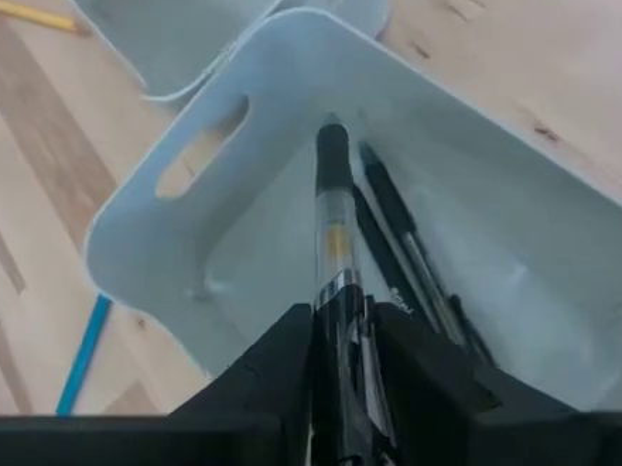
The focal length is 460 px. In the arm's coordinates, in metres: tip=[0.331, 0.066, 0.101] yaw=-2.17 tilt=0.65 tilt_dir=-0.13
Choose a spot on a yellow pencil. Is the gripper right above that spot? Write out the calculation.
Yellow pencil: pixel (50, 19)
Going straight down, the gripper lands at: (342, 318)
Gap right in the image ≈ -0.245 m
Gap up in the image ≈ 0.225 m
Image right, in the arm's axes = (cos(yaw), sin(yaw)) = (cos(-2.17), sin(-2.17)) = (-0.564, -0.826)
Image up, in the arm's axes = (-sin(yaw), cos(yaw)) = (0.826, -0.564)
Move = gap right × image right + gap up × image up = -0.245 × (-0.564, -0.826) + 0.225 × (0.826, -0.564) = (0.324, 0.075) m
Goal = tip + move = (0.331, 0.066) + (0.324, 0.075) = (0.655, 0.141) m
Length of the move = √(0.324² + 0.075²) = 0.333 m
Lined up (within 0.02 m)? 0.333 ≥ 0.02, so no
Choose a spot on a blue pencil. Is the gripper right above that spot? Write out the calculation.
Blue pencil: pixel (81, 373)
Going straight down, the gripper lands at: (342, 318)
Gap right in the image ≈ -0.187 m
Gap up in the image ≈ -0.026 m
Image right, in the arm's axes = (cos(yaw), sin(yaw)) = (cos(-2.17), sin(-2.17)) = (-0.564, -0.826)
Image up, in the arm's axes = (-sin(yaw), cos(yaw)) = (0.826, -0.564)
Move = gap right × image right + gap up × image up = -0.187 × (-0.564, -0.826) + (-0.026) × (0.826, -0.564) = (0.084, 0.169) m
Goal = tip + move = (0.331, 0.066) + (0.084, 0.169) = (0.415, 0.235) m
Length of the move = √(0.084² + 0.169²) = 0.189 m
Lined up (within 0.02 m)? 0.189 ≥ 0.02, so no
